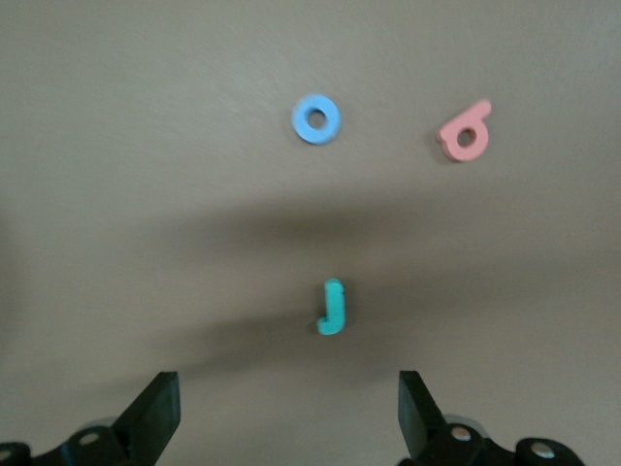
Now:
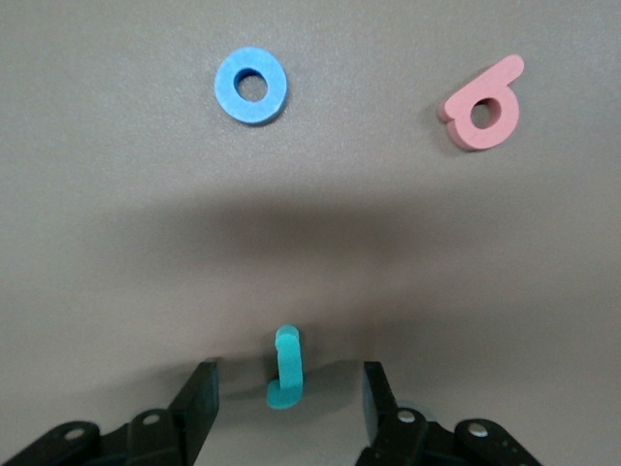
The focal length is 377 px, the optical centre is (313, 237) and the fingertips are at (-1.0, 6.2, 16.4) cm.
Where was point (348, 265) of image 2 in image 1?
[374, 238]
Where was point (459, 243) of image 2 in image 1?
[450, 223]
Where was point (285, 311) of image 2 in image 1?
[330, 268]
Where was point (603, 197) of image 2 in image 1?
[546, 192]
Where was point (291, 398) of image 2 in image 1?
[336, 327]
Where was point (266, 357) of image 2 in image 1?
[316, 301]
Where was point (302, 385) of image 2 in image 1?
[343, 319]
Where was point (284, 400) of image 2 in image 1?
[331, 329]
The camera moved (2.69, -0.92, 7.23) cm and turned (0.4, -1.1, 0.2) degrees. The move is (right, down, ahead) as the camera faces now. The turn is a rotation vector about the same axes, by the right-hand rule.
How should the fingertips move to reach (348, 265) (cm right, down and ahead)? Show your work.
Match in image 1: (374, 238)
Lens distortion: small
With the camera's turn undone = (374, 238) rotated by (-0.4, 1.1, -0.2) degrees = (381, 240)
Disparity in x = 381 - 348 = 33 px
Pixels from centre = 381 - 313 = 68 px
Depth = (focal length * move right - pixels from centre * move ahead) / disparity = (377 * 2.69 - 68 * 7.23) / 33 = (1014.13 - 491.64) / 33 = 522.49 / 33 = 15.8 cm
Right of the camera = (x - centre x) * depth / focal length = (348 - 313) * 15.8 / 377 = 1.5 cm
Down from the camera = (y - centre y) * depth / focal length = (265 - 237) * 15.8 / 377 = 1.2 cm
Offset = (right, down, depth) - fingertips = (1.5, 1.2, 15.8) - (-1.0, 6.2, 16.4) = (2.5, -5.0, -0.6) cm
Is that point where the fingertips would close? no
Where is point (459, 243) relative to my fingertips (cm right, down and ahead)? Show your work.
Match in image 1: (450, 223)
Lens distortion: small
With the camera's turn undone = (450, 223) rotated by (-0.4, 1.1, -0.2) degrees = (458, 225)
Disparity in y = 225 - 243 = -18 px
Pixels from centre = 225 - 237 = -12 px
Depth = (focal length * move down - pixels from centre * move ahead) / disparity = (377 * (-0.92) - (-12) * 7.23) / (-18) = (-346.84 - (-86.76)) / (-18) = -260.08 / (-18) = 14.4 cm
Right of the camera = (x - centre x) * depth / focal length = (459 - 313) * 14.4 / 377 = 5.6 cm
Down from the camera = (y - centre y) * depth / focal length = (243 - 237) * 14.4 / 377 = 0.2 cm
Offset = (right, down, depth) - fingertips = (5.6, 0.2, 14.4) - (-1.0, 6.2, 16.4) = (6.6, -6.0, -2.0) cm
Is that point where the fingertips would close? no
